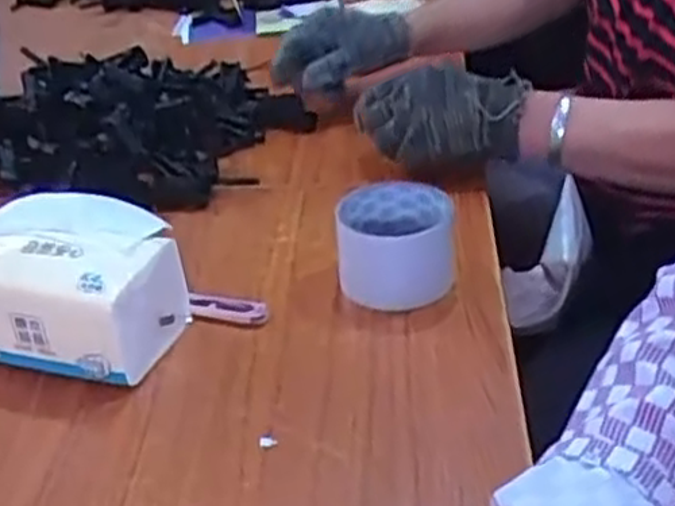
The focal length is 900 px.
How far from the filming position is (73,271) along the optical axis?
56.1 centimetres

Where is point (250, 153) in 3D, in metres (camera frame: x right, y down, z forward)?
(-0.084, -0.096, 0.870)

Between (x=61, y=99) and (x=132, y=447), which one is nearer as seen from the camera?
(x=132, y=447)

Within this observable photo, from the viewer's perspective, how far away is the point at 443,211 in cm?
64.8

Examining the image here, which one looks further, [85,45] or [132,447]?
[85,45]

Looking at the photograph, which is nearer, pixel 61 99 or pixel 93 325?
pixel 93 325

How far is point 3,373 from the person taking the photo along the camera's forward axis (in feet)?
1.952

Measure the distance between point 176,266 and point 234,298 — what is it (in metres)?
0.053

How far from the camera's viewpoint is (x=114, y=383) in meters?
0.573

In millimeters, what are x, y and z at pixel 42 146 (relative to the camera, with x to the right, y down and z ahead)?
(-268, -97, 819)

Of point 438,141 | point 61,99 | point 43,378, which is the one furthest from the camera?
point 61,99

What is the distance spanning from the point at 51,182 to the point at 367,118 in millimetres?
297

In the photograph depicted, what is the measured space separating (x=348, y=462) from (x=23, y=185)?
1.504 ft

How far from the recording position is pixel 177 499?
496mm

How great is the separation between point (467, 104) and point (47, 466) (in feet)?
1.478

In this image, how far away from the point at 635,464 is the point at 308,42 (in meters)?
0.665

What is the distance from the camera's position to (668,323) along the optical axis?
0.383 metres

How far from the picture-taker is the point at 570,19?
1044 millimetres

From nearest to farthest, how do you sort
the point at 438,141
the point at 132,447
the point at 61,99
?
the point at 132,447
the point at 438,141
the point at 61,99

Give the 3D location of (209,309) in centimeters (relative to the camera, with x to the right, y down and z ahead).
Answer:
(-9.1, 4.0, 63.8)

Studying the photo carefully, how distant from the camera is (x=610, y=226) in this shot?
2.802 ft

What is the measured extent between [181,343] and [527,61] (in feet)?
1.999

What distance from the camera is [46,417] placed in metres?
0.553
